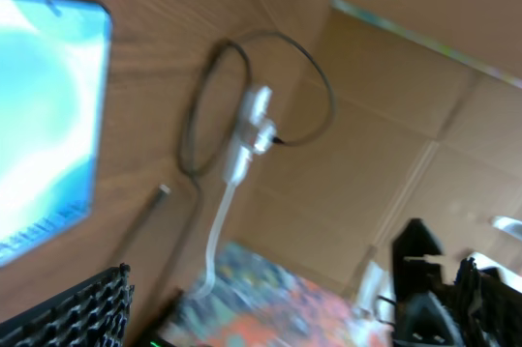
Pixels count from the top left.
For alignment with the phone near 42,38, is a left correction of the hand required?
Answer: Yes.
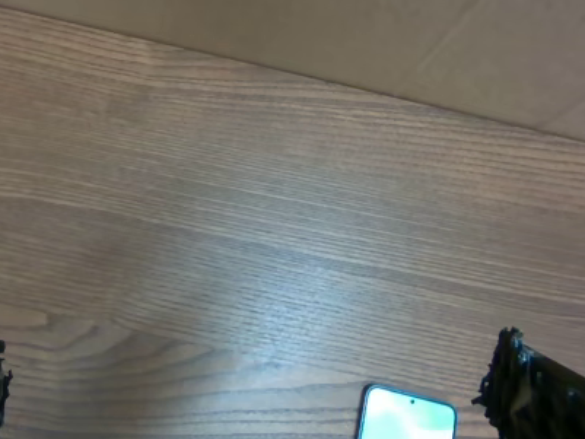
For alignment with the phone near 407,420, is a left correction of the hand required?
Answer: No.
